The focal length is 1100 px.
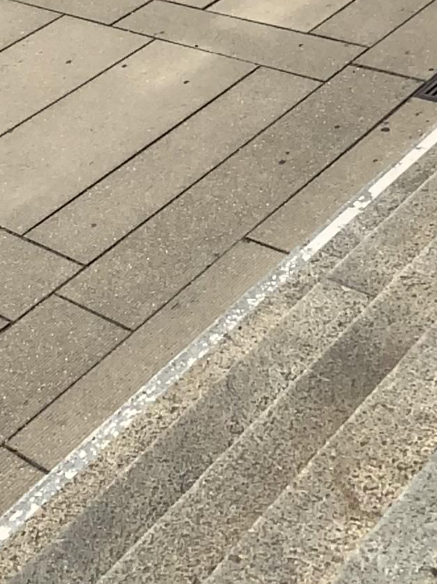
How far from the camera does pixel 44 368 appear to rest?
156 inches

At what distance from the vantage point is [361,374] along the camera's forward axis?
3143 millimetres

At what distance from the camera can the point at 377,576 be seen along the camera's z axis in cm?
229

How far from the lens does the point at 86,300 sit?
4.27 metres

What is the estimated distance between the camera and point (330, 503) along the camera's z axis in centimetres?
265

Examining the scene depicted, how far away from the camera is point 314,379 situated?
3248 mm

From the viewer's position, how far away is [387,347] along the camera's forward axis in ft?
10.5

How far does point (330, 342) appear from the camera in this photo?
343 centimetres
